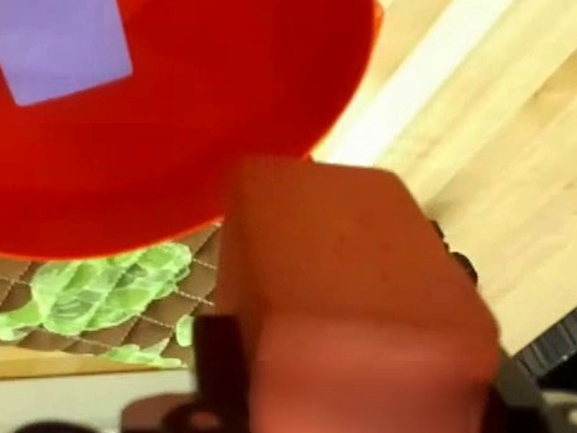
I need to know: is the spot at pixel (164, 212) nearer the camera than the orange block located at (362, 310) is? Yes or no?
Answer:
No.
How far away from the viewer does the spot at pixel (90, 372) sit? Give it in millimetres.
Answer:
It's about 480 millimetres away.
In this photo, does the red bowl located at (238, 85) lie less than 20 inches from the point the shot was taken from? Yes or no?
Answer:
Yes.
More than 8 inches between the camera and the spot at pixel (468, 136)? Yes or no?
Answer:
Yes.
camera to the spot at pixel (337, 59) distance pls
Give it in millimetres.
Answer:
The camera is 246 millimetres from the spot at pixel (337, 59).
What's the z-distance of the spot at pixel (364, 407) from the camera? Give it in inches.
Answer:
It's roughly 5.7 inches from the lens.
